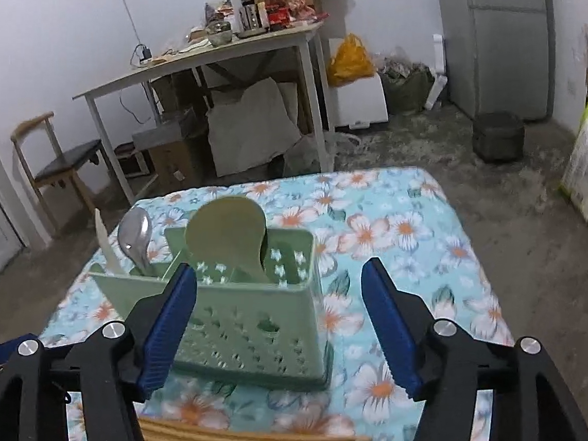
For a two-finger grasp, how wide is the beige spoon?
A: 4 cm
B: 6 cm
=> B: 6 cm
Give an estimate of the distance between the beige spoon seen at (228, 234) and the green perforated utensil holder seen at (248, 312).
A: 4 cm
B: 6 cm
=> B: 6 cm
How far into the scene is the green perforated utensil holder, counting from the camera?
A: 19 cm
B: 37 cm
C: 10 cm
D: 5 cm
=> A: 19 cm
depth from camera for the beige spoon
A: 11 cm
B: 84 cm
C: 22 cm
D: 43 cm
=> C: 22 cm
